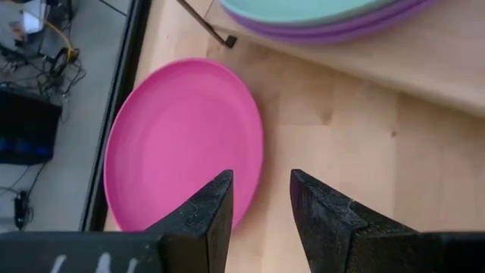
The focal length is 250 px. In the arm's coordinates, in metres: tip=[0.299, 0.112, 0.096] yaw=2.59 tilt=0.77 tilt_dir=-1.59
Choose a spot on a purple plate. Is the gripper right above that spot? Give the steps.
Purple plate: pixel (356, 24)
Spot straight below the gripper: (312, 195)
Error right in the picture ≈ 0.046 m
Error up in the picture ≈ 0.085 m
Picture right, in the arm's axes = (cos(yaw), sin(yaw)) = (cos(2.59), sin(2.59)) = (-0.852, 0.524)
Picture up, in the arm's axes = (-sin(yaw), cos(yaw)) = (-0.524, -0.852)
Move = error right * picture right + error up * picture up = 0.046 * (-0.852, 0.524) + 0.085 * (-0.524, -0.852) = (-0.084, -0.048) m
Goal = tip + move = (0.299, 0.112) + (-0.084, -0.048) = (0.215, 0.064) m
Length of the move = sqrt((-0.084)^2 + (-0.048)^2) = 0.097 m
Lined up (within 0.02 m)? 0.097 >= 0.02, so no
